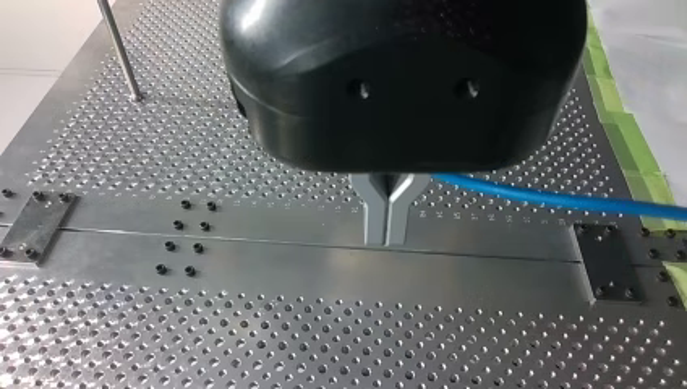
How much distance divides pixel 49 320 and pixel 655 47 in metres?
0.959

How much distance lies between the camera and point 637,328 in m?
0.487

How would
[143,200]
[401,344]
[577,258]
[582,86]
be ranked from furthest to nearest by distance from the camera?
[582,86], [143,200], [577,258], [401,344]

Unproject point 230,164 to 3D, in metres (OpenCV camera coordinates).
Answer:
(-0.150, -0.057, 0.623)

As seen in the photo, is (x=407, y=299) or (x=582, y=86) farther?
(x=582, y=86)

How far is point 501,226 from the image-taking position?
1.857 feet

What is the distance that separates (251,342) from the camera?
468 millimetres

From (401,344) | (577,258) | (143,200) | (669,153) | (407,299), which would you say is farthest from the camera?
(669,153)

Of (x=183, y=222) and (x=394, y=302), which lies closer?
(x=394, y=302)

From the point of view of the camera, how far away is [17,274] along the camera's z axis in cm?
51.0

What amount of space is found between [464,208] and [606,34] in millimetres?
499

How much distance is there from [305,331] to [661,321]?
1.163 feet

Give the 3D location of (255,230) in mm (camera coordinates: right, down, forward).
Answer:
(-106, 24, 555)

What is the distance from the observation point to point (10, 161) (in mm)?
617

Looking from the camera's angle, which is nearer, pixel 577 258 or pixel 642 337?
pixel 642 337

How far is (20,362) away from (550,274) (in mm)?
524

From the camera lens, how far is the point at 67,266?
0.518 m

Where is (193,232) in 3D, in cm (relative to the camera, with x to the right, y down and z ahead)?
(-17.4, 2.5, 55.1)

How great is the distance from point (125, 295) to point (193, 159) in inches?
7.86

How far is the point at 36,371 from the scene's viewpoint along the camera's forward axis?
0.445 meters

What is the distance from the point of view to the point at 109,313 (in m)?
0.484

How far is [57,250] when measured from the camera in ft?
1.743

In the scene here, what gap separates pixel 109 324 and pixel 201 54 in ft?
1.525
